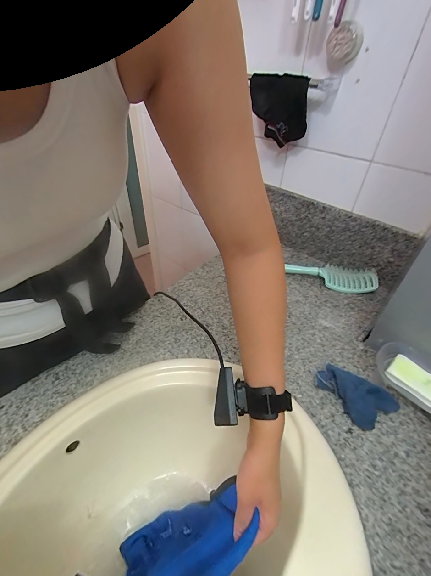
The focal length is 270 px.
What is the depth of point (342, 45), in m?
0.471
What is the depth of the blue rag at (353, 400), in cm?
45.1
